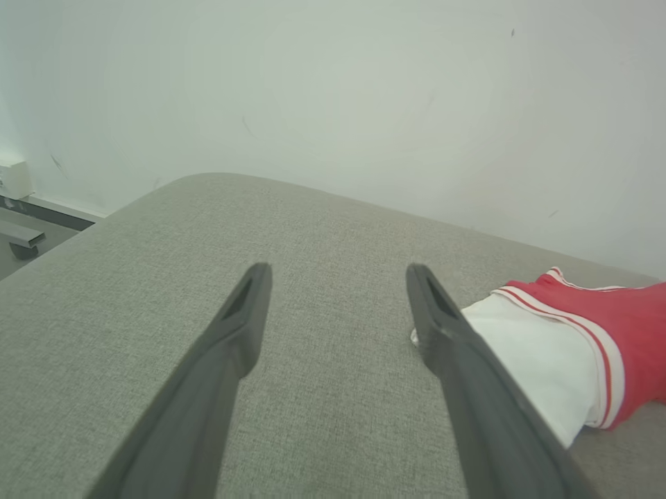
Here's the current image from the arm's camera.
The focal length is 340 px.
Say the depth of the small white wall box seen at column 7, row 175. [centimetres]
74.8 centimetres
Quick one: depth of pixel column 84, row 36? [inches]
24.0 inches
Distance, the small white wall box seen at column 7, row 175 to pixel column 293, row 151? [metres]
0.700 metres
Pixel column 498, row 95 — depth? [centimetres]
53.2 centimetres
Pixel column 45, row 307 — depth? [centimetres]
23.1 centimetres
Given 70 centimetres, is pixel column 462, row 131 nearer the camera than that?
Yes
